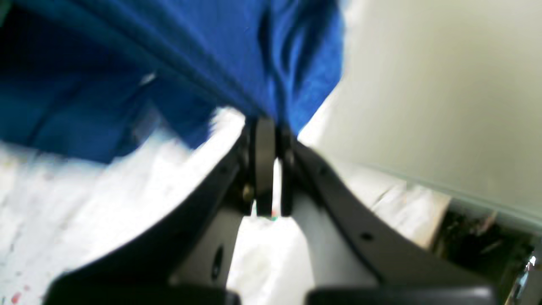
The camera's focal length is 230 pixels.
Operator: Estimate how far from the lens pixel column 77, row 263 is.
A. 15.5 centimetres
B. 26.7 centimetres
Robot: B
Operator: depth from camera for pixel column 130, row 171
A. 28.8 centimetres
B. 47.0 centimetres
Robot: A
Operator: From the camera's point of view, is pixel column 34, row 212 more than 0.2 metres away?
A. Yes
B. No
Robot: A
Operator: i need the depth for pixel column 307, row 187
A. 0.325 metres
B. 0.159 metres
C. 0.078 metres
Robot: C
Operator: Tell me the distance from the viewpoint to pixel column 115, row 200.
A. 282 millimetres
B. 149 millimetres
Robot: A
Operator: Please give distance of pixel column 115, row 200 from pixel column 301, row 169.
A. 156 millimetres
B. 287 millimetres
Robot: B
